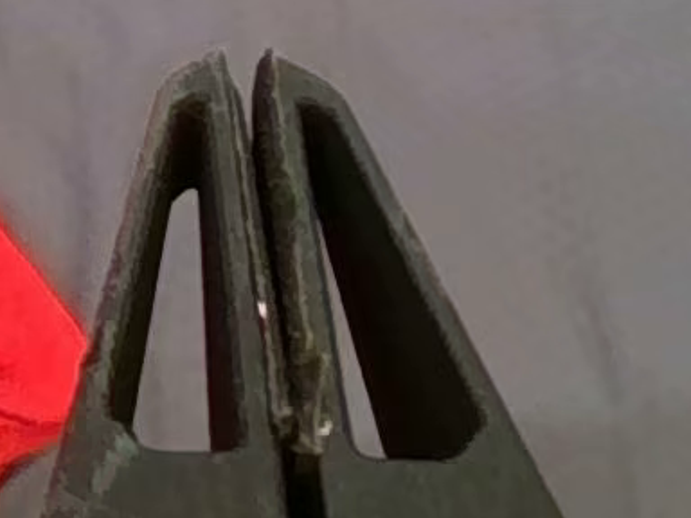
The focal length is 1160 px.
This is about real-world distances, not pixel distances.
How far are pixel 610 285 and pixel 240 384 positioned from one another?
29.8cm

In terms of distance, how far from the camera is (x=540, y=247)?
0.38 m

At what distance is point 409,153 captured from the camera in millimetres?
385

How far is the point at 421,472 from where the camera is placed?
0.09 m

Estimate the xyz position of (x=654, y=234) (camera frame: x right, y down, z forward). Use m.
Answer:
(0.094, -0.009, 0.385)

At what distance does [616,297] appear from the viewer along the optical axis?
0.37 m

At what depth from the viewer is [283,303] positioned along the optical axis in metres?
0.10

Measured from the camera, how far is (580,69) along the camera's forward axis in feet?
1.34

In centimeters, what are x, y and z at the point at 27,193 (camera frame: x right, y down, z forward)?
(-10.1, -2.0, 35.7)

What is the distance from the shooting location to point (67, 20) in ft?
1.27

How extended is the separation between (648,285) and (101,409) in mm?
309

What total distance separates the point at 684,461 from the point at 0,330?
0.20m

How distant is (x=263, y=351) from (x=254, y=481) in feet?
0.04

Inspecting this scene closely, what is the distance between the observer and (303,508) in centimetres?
8.6

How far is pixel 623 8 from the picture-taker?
0.42 metres

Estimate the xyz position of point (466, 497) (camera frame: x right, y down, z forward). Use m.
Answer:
(0.008, 0.016, 0.085)

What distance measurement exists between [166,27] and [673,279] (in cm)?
18.1
